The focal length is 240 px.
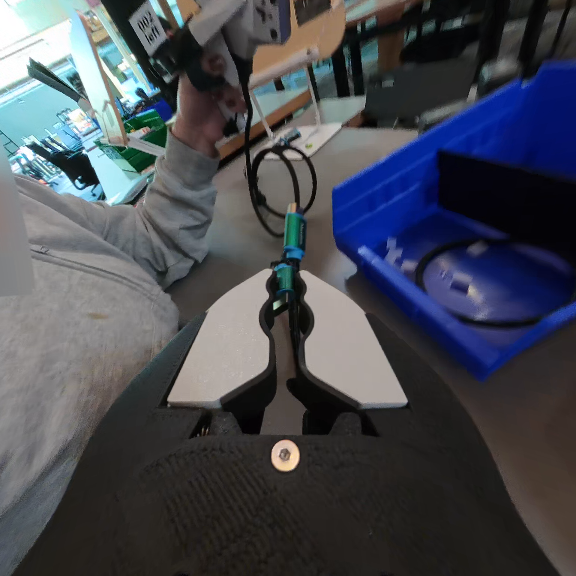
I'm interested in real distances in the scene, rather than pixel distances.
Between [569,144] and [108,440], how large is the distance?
47.4 centimetres

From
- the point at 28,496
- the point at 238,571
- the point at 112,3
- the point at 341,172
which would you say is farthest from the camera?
the point at 341,172

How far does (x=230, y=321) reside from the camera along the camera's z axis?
91 millimetres

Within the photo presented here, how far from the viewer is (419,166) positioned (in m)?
0.285

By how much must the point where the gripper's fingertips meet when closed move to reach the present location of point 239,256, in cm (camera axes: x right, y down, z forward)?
(-8.5, -4.7, 28.5)

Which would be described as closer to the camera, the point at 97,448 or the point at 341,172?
the point at 97,448

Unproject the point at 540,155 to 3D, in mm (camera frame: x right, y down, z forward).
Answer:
(322, -169, 309)

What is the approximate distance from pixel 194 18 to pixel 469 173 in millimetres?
305

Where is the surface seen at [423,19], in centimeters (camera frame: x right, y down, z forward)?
(76.3, -151.6, 136.4)

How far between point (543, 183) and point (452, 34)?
2135 millimetres

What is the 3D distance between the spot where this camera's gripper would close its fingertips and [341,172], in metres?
0.423

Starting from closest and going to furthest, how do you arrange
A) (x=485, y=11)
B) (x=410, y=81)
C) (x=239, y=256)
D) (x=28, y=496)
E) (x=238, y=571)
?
(x=238, y=571)
(x=28, y=496)
(x=239, y=256)
(x=410, y=81)
(x=485, y=11)

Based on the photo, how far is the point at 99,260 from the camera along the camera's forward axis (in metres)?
0.266

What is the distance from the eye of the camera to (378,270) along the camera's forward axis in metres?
0.240

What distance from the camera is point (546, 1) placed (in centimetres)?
119.9

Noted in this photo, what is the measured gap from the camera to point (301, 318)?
10.2 cm

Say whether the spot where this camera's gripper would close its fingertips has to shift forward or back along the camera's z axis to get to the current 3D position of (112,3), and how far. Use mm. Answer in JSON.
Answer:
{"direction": "forward", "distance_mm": 99}

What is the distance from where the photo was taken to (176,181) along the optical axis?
1.159ft

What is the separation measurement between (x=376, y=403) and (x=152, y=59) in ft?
1.265

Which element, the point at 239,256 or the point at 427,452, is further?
the point at 239,256

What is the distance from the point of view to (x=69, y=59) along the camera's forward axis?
4316mm

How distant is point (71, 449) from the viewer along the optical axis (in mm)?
152

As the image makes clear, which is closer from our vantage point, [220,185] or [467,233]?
[467,233]

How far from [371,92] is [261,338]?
0.790 meters

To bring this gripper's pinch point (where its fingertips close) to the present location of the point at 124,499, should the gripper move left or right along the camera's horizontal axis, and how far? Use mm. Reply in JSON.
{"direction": "left", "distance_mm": 29}

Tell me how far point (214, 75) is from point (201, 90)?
22 millimetres

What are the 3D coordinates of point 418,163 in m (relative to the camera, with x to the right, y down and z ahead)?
(0.152, -0.145, 0.281)
